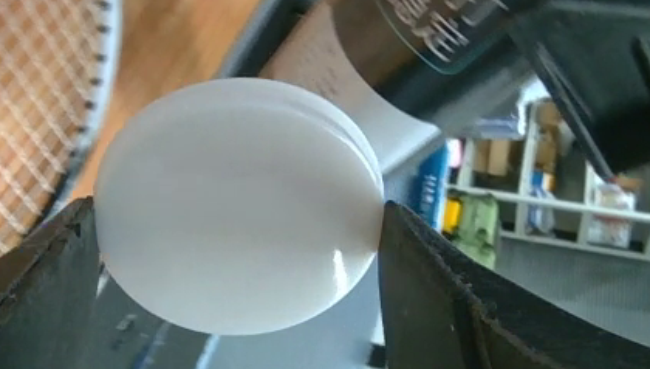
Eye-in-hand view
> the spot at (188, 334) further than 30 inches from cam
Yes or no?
No
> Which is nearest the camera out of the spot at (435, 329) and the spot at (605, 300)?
The spot at (435, 329)
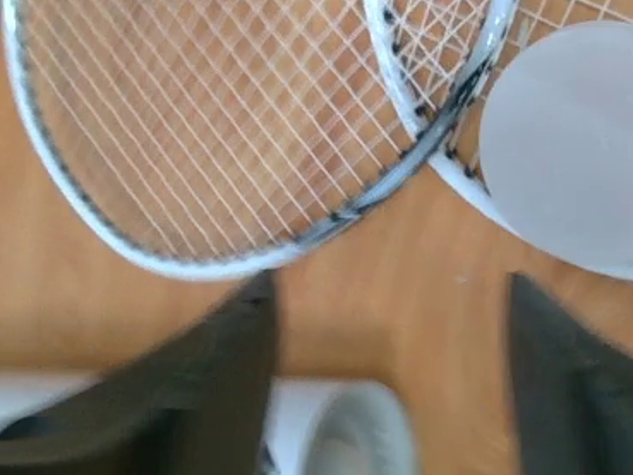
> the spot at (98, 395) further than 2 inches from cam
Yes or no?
Yes
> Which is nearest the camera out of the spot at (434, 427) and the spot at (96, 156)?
The spot at (434, 427)
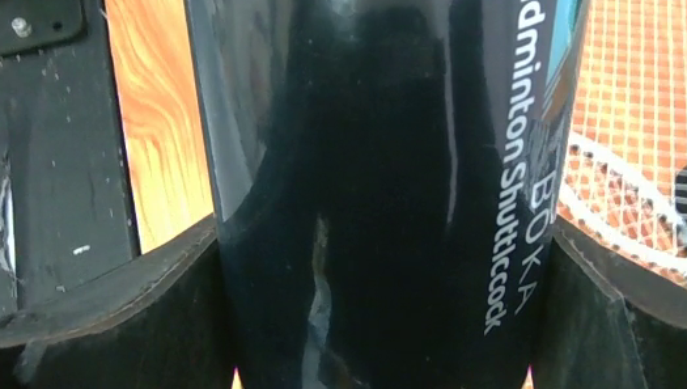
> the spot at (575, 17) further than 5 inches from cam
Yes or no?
No
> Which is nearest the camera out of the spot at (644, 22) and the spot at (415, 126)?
The spot at (415, 126)
